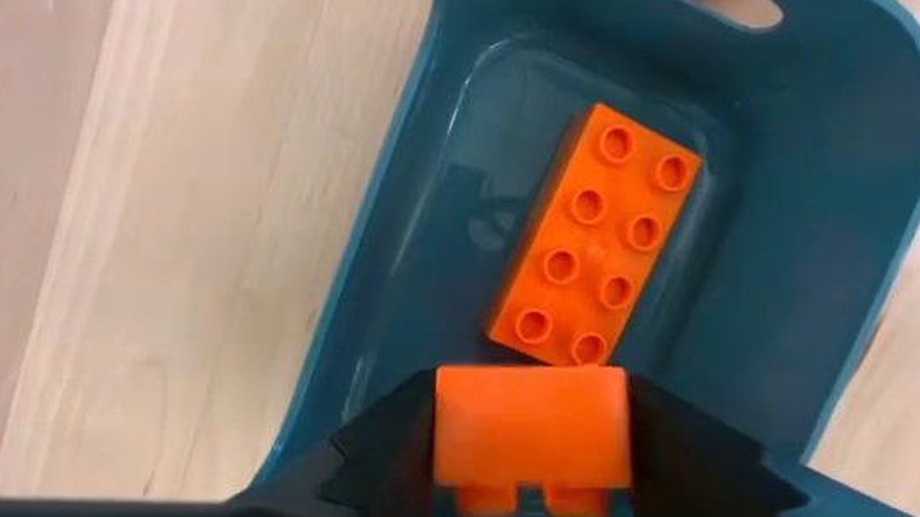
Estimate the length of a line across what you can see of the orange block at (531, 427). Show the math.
Actual span ≈ 2.0 cm
Endpoints: (531, 366), (531, 490)
Span in the image = 490 - 366 = 124 px
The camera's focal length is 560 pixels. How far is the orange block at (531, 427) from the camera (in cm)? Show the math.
Distance from the camera = focal length · actual span / span in the image = 560 · 2.0 / 124 = 9.0 cm
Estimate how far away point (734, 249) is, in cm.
16.2
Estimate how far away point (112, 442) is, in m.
0.173
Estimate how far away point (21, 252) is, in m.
0.164
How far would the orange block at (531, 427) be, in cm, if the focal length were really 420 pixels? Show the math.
Distance from the camera = focal length · actual span / span in the image = 420 · 2.0 / 124 = 6.8 cm
